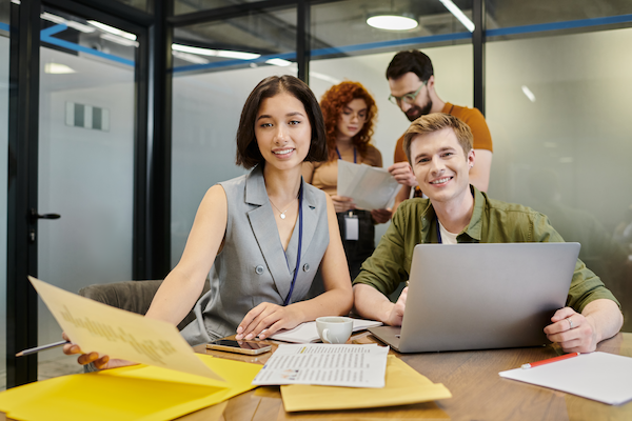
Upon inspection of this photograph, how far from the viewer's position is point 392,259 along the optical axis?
184cm

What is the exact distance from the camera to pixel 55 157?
3420mm

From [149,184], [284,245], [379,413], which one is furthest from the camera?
[149,184]

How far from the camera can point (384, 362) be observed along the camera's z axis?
3.06ft

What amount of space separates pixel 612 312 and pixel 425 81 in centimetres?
227

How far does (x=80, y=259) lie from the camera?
3631 millimetres

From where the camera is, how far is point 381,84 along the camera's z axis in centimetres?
343

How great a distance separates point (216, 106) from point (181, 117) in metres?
0.34

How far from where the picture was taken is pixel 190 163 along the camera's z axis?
4164 mm

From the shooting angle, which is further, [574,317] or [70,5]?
[70,5]

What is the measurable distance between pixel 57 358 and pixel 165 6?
2.83 metres

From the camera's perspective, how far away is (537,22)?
3086mm

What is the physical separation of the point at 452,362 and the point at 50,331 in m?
3.09

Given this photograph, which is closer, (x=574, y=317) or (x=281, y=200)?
(x=574, y=317)

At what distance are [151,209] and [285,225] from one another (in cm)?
277

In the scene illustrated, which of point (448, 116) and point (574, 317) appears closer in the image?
point (574, 317)

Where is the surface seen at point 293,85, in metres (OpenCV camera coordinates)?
(-0.08, -0.42, 1.70)

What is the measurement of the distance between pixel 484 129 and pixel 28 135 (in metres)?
2.76

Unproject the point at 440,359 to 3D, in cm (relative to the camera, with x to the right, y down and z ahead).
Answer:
(27, 32, 109)

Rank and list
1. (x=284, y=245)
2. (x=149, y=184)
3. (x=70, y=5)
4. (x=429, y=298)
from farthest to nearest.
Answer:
(x=149, y=184) → (x=70, y=5) → (x=284, y=245) → (x=429, y=298)

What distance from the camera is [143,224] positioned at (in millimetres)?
4109

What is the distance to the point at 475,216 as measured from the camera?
1669mm

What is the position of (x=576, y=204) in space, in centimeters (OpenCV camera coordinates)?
(153, -3, 299)
